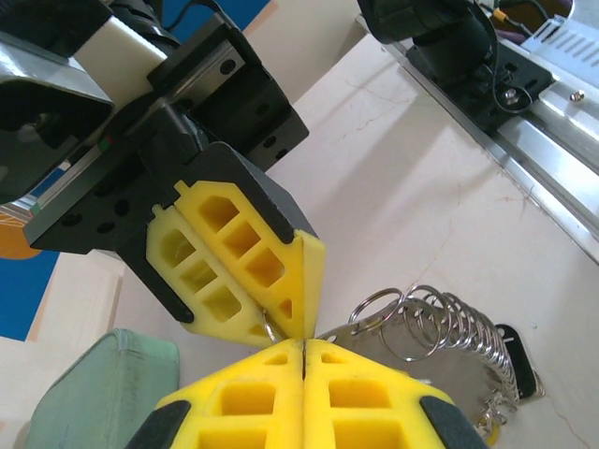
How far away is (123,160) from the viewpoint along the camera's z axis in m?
0.118

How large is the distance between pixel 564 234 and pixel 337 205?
234 mm

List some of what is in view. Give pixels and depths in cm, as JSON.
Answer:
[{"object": "black tag", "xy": [520, 360], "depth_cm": 23.9}]

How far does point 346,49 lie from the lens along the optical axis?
67.1cm

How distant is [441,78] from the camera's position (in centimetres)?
39.0

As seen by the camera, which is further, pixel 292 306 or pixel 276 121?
pixel 276 121

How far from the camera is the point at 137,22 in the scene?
0.153 metres

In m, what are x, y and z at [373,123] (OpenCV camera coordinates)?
(0.094, -0.127, 0.467)

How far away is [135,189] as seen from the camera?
12.4 cm

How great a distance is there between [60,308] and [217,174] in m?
0.775

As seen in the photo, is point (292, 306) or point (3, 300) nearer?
point (292, 306)

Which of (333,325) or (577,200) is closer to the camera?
(577,200)

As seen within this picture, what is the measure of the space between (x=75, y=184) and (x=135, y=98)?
0.114 ft

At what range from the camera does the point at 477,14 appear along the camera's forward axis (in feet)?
1.109

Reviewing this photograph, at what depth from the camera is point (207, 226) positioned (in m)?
0.115

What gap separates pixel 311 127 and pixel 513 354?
1.378 ft

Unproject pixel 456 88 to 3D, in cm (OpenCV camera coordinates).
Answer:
(16.4, -14.3, 38.4)

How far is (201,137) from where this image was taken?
119 mm
